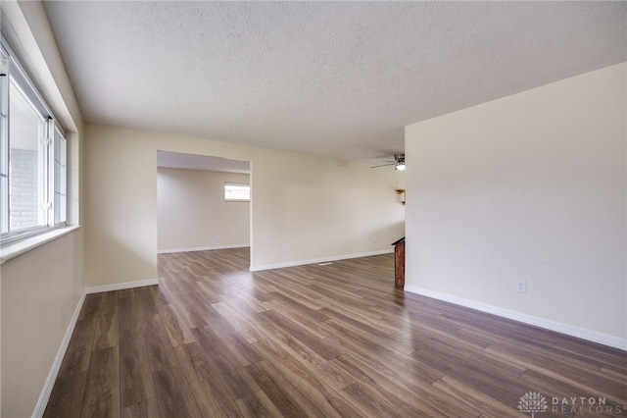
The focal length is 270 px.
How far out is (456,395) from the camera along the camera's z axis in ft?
5.26

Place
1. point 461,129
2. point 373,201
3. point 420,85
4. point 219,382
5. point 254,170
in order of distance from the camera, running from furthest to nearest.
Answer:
point 373,201, point 254,170, point 461,129, point 420,85, point 219,382

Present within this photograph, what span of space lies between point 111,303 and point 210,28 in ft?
10.6

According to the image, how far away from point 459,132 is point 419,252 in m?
1.57

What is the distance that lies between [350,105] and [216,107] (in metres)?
1.53

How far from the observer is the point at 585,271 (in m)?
2.32

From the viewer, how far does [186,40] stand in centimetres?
185

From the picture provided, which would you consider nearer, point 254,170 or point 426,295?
point 426,295

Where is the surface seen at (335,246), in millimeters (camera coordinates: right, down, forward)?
(501, 858, 6078)

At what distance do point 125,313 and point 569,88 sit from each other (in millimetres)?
4876

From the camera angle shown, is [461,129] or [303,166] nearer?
[461,129]

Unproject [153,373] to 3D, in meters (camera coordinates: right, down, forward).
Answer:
(-1.10, 1.12, 1.83)

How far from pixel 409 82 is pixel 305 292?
2.78 metres

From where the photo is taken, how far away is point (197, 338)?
7.67ft

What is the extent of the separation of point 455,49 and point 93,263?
4.73 m

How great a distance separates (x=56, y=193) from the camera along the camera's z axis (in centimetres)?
266

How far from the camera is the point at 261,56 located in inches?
80.7

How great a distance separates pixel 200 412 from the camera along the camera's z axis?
148cm

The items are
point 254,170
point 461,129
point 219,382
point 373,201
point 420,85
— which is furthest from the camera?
point 373,201

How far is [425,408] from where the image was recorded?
1501mm

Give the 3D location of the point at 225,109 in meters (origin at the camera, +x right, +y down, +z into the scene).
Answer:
(-1.02, -1.15, 3.10)

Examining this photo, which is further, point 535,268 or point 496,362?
point 535,268

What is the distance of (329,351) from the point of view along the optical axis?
211 cm
